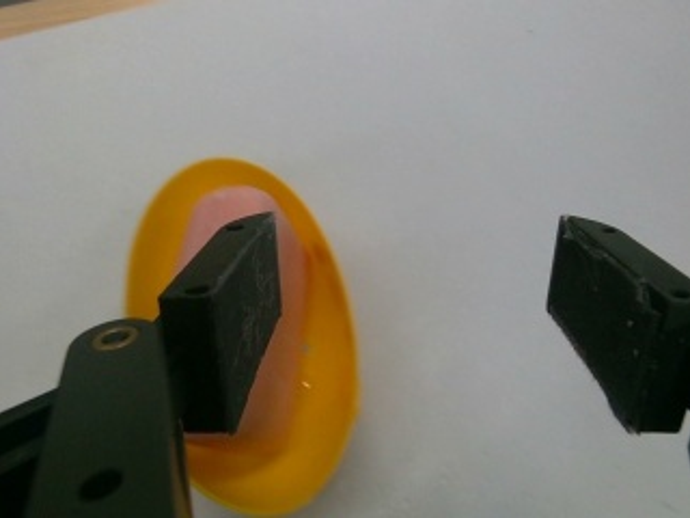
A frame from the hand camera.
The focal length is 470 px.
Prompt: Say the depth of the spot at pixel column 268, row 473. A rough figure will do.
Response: 15 cm

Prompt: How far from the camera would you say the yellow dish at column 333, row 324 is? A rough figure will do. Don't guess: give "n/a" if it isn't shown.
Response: 18 cm

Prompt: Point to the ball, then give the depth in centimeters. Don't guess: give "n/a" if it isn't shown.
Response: n/a

